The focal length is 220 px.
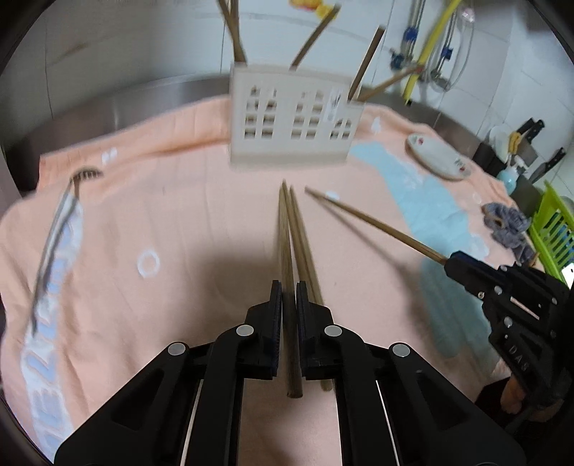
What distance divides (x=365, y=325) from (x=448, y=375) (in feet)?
0.371

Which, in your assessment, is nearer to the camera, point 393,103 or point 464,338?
point 464,338

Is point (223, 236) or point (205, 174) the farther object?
point (205, 174)

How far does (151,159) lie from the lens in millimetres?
268

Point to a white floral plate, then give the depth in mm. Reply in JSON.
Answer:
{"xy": [437, 155], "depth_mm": 459}

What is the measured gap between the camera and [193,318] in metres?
0.154

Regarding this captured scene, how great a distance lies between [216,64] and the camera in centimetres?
27.1

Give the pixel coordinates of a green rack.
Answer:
[552,229]

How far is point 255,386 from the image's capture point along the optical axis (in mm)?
128

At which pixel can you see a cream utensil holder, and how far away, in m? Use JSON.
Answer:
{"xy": [292, 118], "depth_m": 0.255}

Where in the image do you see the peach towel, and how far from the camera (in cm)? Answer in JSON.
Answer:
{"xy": [179, 223], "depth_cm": 21.3}

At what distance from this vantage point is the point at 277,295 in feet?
0.346

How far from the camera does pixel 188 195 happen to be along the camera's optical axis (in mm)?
239

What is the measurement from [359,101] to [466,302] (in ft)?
1.019

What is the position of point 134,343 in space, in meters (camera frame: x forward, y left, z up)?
(0.126, 0.122, -0.088)

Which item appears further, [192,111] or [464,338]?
[192,111]

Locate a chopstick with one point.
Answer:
[287,257]

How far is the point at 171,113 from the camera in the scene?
0.890 ft

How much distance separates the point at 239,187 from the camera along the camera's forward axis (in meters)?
0.264

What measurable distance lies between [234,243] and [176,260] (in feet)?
0.194

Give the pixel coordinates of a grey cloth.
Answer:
[509, 224]

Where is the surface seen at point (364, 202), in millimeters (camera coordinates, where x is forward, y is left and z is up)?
(287, -102, 40)

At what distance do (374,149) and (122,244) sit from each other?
1.527 feet
